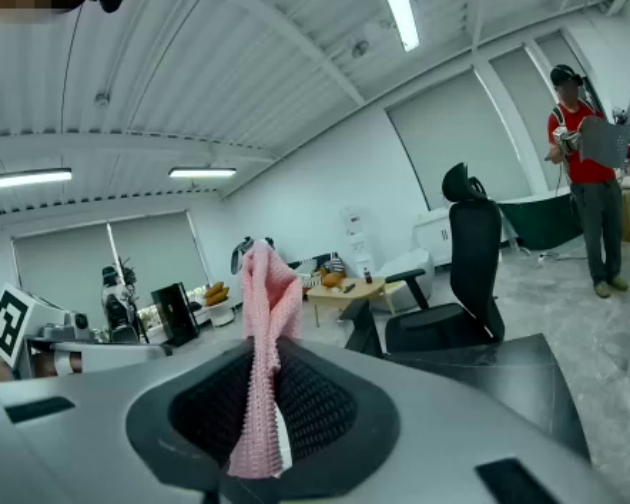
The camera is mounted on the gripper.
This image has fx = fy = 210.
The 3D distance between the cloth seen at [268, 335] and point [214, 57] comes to 232.0 centimetres.
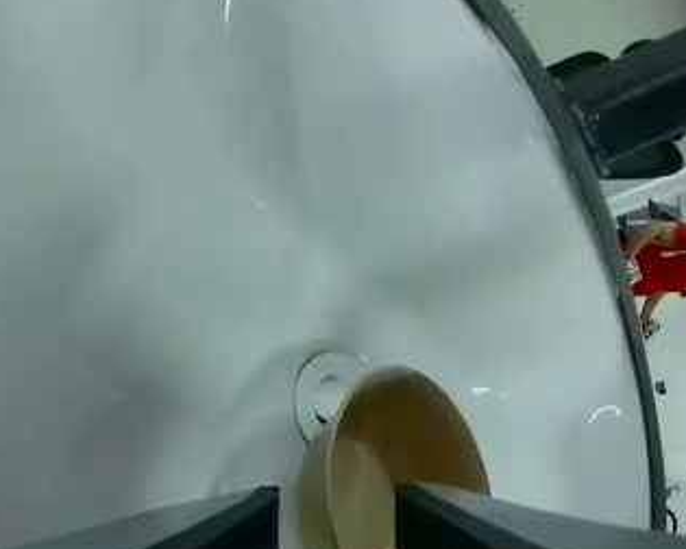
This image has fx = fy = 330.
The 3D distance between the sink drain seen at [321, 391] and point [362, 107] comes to 13.7 centimetres.
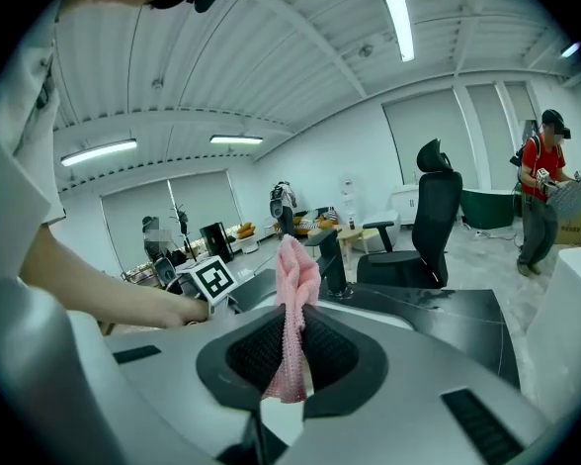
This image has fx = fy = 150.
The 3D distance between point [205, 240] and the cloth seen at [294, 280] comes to 397.8 centimetres.
